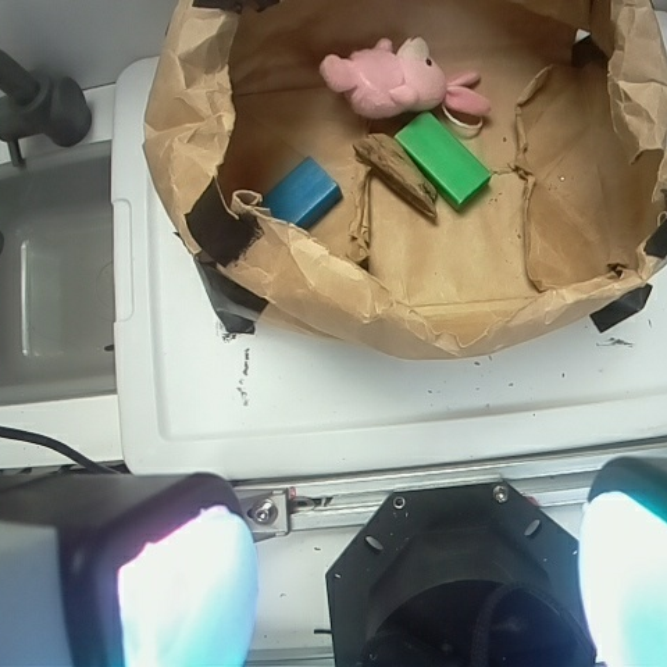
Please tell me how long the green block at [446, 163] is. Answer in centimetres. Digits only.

6.4

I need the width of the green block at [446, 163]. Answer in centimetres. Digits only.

3.2

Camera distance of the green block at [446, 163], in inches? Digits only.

11.8

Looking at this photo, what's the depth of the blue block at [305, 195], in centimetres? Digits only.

29.5

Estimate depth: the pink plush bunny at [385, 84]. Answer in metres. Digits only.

0.277

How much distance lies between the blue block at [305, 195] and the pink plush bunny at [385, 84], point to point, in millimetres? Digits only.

85

